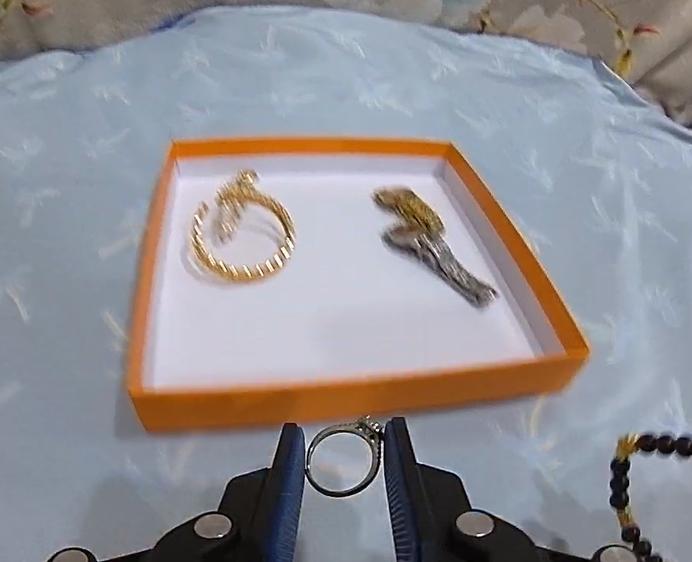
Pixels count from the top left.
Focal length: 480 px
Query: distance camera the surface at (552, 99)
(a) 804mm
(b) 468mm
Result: (b) 468mm
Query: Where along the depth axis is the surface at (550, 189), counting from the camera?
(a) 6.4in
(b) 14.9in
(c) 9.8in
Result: (b) 14.9in
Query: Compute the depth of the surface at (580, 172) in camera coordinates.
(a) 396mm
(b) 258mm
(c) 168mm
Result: (a) 396mm
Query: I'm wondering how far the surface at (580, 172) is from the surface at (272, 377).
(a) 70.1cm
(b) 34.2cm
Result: (b) 34.2cm
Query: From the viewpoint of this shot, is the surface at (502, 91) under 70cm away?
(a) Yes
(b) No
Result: (a) Yes
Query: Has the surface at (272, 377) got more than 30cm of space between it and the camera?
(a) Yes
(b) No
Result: (b) No
